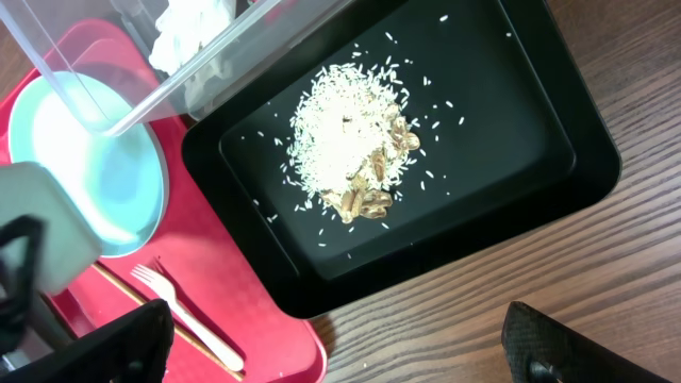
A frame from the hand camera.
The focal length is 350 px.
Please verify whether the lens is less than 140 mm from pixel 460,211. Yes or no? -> no
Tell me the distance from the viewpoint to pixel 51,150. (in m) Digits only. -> 0.356
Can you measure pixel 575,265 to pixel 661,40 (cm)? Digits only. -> 16.3
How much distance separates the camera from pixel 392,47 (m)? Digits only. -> 0.254
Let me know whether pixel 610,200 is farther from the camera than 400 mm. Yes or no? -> no
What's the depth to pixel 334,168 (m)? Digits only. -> 0.286
